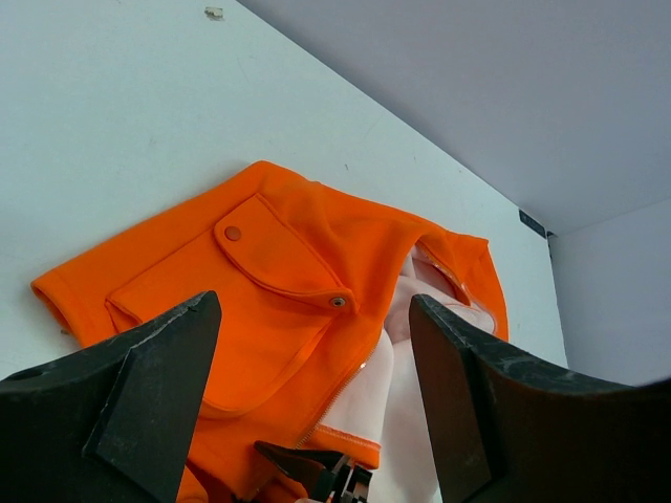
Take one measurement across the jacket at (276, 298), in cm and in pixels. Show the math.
Real size ≈ 30.7 cm
Edge pixels: (217, 186), (365, 465)
Size in pixels = sqrt((365 - 217)^2 + (465 - 186)^2) = 316 px
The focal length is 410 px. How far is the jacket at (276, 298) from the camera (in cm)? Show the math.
Depth = focal length * real size / size in pixels = 410 * 30.7 / 316 = 39.8 cm
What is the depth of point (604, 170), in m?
0.791
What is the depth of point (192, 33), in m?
0.506
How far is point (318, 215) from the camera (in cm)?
42.5
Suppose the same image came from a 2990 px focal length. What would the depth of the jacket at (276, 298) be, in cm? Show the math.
Depth = focal length * real size / size in pixels = 2990 * 30.7 / 316 = 290.5 cm
